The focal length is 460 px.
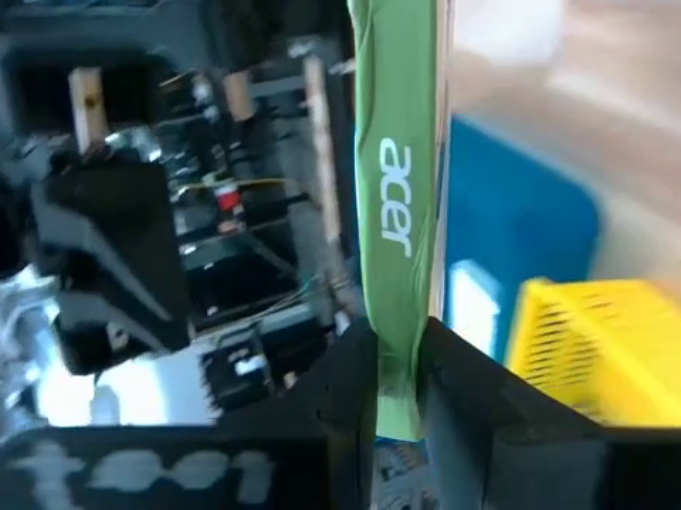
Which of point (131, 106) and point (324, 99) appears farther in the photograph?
point (324, 99)

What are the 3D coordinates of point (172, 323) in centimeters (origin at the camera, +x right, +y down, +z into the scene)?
(-7.6, 3.1, 21.0)

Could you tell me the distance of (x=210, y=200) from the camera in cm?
465.8

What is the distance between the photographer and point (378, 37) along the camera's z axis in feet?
0.26

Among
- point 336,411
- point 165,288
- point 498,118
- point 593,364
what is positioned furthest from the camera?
point 498,118

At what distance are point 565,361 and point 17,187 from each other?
29.8cm

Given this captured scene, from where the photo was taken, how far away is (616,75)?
0.656 ft

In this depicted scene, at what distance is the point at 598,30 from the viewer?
20.2 centimetres

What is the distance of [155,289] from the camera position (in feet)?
0.66

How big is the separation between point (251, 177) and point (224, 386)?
2131 millimetres

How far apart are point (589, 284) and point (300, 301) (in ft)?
17.14

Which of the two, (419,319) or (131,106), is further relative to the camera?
(131,106)

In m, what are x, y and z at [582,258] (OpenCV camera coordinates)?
(0.127, 0.002, 0.236)

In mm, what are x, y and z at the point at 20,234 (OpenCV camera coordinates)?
(-159, -10, 232)

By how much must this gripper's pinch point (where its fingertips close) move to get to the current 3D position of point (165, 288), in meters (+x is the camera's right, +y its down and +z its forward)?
(-0.090, -0.006, 0.094)

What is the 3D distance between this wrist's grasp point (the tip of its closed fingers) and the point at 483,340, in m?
0.23

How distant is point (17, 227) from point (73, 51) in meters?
0.09

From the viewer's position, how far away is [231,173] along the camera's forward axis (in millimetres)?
4565

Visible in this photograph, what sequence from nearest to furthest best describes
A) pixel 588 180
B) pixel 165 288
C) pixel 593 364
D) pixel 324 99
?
pixel 165 288, pixel 588 180, pixel 593 364, pixel 324 99

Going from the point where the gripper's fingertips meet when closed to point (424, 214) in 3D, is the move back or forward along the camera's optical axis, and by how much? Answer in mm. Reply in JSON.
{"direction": "back", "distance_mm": 21}

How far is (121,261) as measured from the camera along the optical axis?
0.656 ft

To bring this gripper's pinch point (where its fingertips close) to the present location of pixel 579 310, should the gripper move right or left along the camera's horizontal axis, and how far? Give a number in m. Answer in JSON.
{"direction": "right", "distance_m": 0.085}

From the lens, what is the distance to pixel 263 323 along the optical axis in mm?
4825

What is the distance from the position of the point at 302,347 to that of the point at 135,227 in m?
4.63

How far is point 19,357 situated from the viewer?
3.90 meters

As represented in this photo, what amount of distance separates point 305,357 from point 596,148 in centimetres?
461.3
